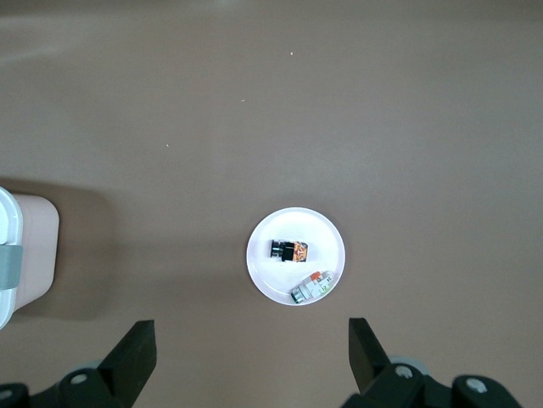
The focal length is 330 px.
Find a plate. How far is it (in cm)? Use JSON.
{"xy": [274, 276], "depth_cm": 62.9}
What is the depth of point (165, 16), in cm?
62.1
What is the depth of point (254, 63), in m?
0.62
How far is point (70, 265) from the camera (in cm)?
63.1
